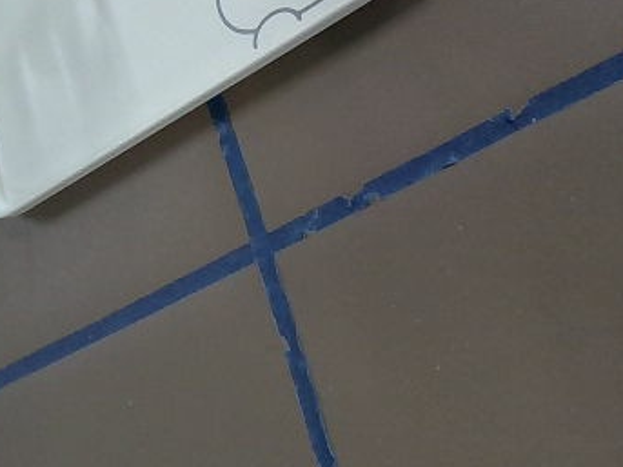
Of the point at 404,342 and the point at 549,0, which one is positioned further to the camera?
the point at 404,342

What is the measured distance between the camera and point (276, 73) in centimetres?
38.9

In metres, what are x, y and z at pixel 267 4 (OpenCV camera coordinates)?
(-0.021, -0.108, 0.391)

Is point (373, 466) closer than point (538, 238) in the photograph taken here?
No

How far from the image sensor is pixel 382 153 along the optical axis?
0.36 metres

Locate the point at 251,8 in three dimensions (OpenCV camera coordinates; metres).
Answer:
(-0.029, -0.107, 0.396)

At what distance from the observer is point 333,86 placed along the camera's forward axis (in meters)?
0.37

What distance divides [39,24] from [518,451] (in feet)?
1.13

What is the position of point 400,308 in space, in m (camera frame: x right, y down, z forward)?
(0.037, 0.031, 0.349)

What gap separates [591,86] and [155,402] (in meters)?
0.25

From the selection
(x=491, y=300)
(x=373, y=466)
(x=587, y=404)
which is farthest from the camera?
(x=373, y=466)

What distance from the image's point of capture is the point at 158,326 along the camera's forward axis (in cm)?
42.0

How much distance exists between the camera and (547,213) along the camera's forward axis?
0.32 metres

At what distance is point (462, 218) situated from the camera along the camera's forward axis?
0.34 m

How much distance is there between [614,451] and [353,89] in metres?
0.18

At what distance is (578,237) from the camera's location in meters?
0.31

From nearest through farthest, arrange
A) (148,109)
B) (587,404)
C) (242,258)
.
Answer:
(587,404)
(242,258)
(148,109)

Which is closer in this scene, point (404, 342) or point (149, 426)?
point (404, 342)

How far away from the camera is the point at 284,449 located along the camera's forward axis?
37.8cm

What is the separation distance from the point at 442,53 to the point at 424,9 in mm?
22

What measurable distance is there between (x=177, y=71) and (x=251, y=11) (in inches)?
2.00

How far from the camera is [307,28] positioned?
36.6 cm

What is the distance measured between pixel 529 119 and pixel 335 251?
0.336 ft
